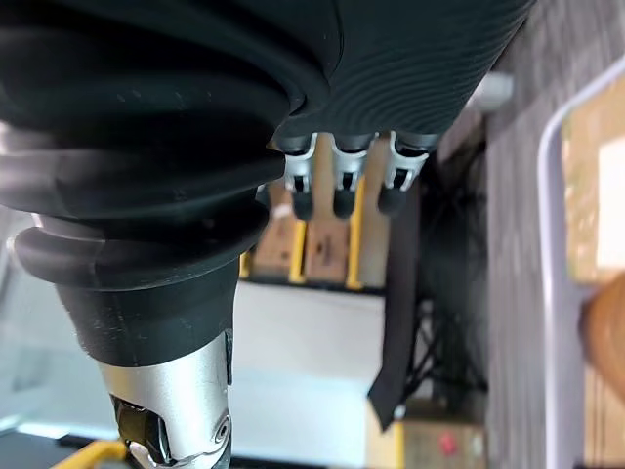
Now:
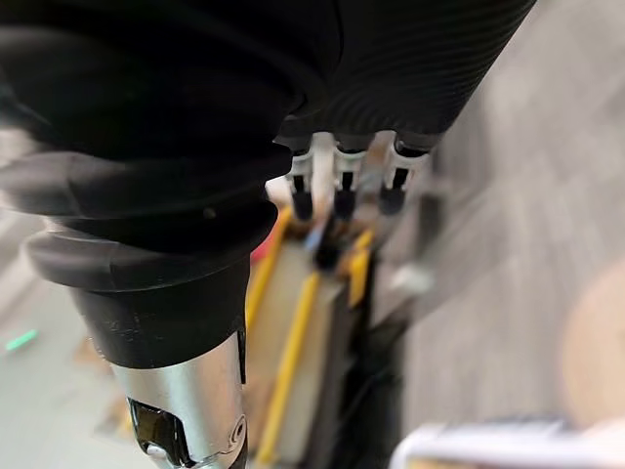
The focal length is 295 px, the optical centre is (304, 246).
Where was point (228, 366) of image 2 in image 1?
on the gripper
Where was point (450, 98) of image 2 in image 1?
on the gripper
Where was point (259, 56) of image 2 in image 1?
on the gripper
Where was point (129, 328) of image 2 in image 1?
on the gripper
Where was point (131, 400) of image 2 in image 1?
on the gripper
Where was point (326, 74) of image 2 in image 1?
on the gripper
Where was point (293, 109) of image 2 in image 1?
on the gripper
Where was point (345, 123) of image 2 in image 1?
on the gripper
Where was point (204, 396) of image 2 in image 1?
on the gripper
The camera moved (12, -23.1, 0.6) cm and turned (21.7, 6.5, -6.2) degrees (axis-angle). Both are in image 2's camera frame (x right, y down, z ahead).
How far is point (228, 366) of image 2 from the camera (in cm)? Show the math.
Same point in image 1: it moves with the camera, so can't triangulate
Depth ≈ 9.2 cm
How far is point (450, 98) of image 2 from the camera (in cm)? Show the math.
Same point in image 1: it moves with the camera, so can't triangulate
Depth ≈ 8.1 cm
